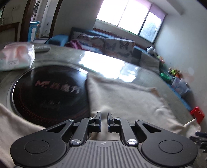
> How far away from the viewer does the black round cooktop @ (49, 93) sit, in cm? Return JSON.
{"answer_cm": 18}
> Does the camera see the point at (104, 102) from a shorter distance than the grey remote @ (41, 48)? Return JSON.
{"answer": true}
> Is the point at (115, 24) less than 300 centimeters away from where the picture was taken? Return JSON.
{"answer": true}
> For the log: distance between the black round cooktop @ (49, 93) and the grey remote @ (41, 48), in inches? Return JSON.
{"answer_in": 11}
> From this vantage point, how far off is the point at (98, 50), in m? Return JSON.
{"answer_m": 1.54}
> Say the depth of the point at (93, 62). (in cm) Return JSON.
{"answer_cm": 39}
